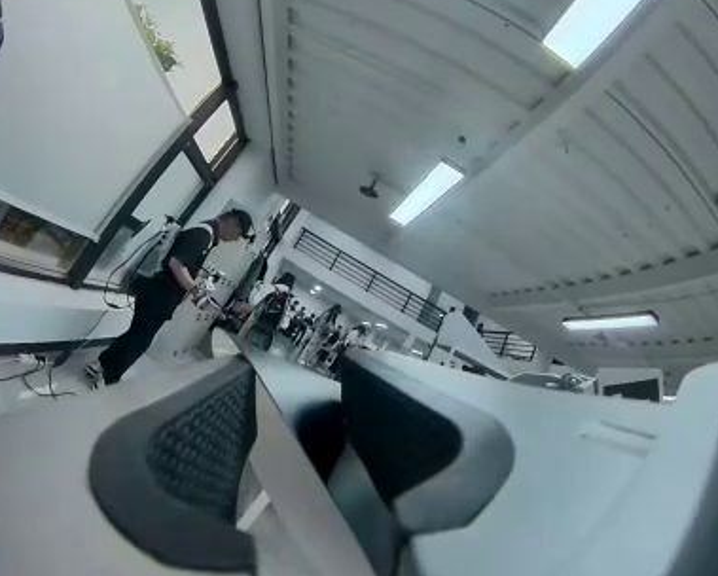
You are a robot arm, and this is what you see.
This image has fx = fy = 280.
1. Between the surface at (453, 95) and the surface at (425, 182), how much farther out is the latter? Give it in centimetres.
50 cm.
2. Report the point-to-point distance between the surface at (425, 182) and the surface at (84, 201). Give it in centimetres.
252 cm.
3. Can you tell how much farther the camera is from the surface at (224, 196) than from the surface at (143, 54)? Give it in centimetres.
175 cm.
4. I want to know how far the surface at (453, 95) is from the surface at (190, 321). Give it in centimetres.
299 cm.
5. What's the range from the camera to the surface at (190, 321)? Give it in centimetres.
256 cm.
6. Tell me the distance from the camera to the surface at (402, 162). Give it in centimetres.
262 cm.
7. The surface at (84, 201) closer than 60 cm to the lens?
No.
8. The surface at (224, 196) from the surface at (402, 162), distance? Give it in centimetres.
192 cm.
